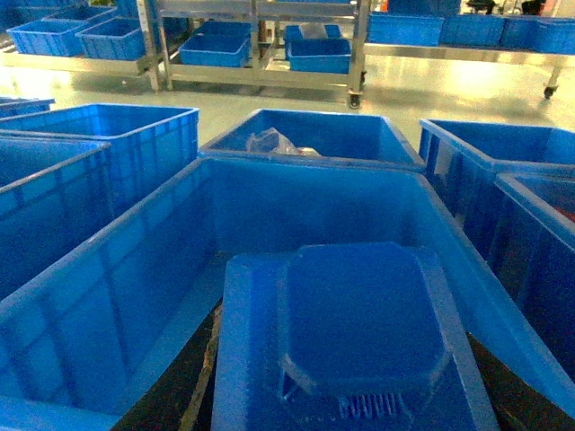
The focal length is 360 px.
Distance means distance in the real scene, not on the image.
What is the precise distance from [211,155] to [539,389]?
465mm

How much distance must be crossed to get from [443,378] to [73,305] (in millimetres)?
271

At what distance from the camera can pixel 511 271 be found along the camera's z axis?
17.72 inches

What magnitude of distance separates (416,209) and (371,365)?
0.42 m

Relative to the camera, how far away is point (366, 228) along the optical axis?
0.54 meters

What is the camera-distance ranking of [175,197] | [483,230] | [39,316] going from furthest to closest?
[483,230] > [175,197] > [39,316]

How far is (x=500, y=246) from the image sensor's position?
483mm

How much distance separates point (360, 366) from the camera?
0.06m

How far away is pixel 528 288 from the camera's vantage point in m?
0.41

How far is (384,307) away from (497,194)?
514mm

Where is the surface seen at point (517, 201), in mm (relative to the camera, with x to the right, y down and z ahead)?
(266, -27, 433)

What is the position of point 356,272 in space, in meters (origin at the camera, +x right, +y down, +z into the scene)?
(0.012, 0.009, 0.071)

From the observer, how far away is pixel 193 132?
956 mm

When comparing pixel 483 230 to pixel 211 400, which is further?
pixel 483 230

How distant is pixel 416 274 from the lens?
7.2 cm

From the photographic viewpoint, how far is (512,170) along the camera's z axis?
50.7 centimetres

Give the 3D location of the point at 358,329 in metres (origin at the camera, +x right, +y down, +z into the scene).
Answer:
(0.011, 0.019, 0.064)

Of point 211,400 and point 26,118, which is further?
point 26,118

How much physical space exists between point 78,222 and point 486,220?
589 millimetres

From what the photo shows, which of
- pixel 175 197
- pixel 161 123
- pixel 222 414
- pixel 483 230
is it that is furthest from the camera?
pixel 161 123

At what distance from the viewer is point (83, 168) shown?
0.52 m

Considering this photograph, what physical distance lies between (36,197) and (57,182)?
4.1cm

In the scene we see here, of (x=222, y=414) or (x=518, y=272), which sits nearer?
(x=222, y=414)
